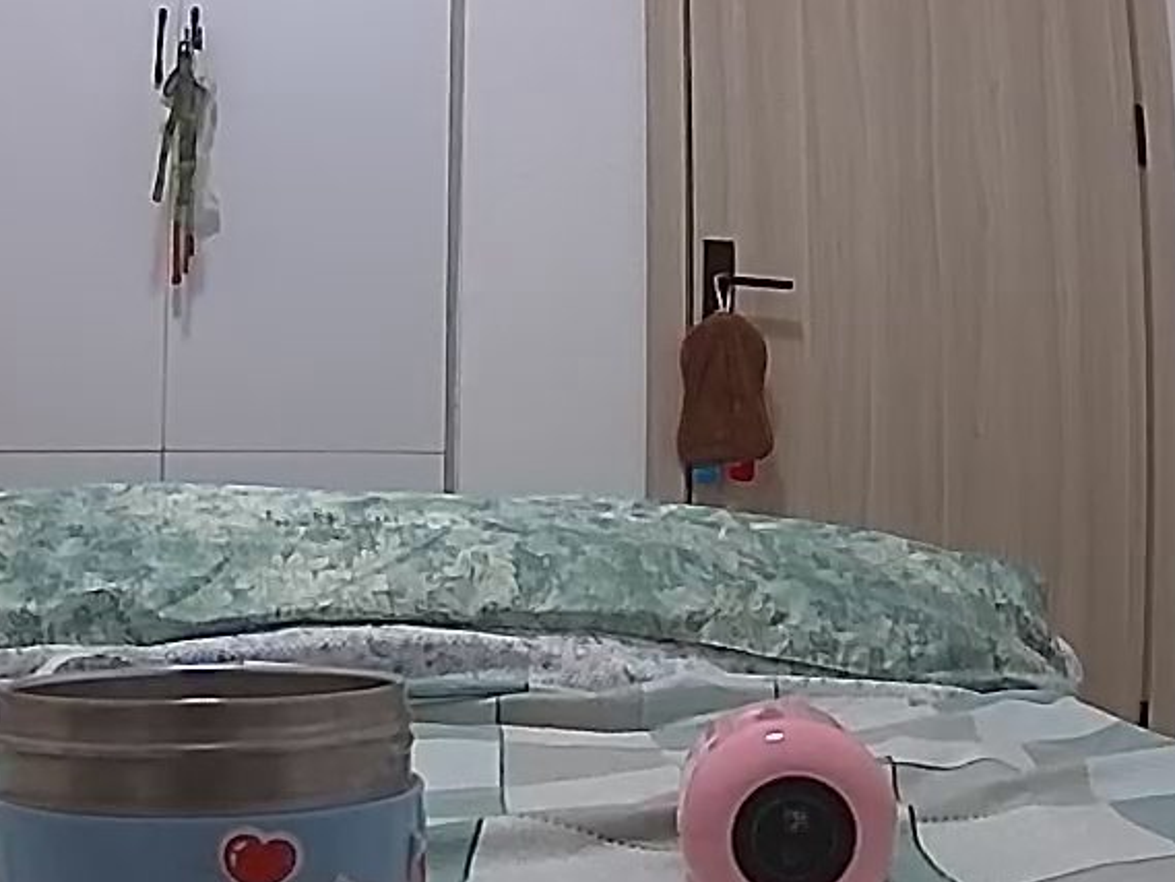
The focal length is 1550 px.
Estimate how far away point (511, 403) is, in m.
2.336
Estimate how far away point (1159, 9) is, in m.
2.361
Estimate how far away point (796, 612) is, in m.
1.166
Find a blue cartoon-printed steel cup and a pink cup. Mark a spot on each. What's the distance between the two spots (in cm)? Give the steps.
Blue cartoon-printed steel cup: at (197, 841), depth: about 24.6 cm
Pink cup: at (783, 814), depth: about 54.7 cm
Difference across the image: about 16.1 cm
Depth difference = 54.7 - 24.6 = 30.1 cm
Total distance = sqrt(difference across the image^2 + depth difference^2) = sqrt(16.1^2 + 30.1^2) = 34.1 cm
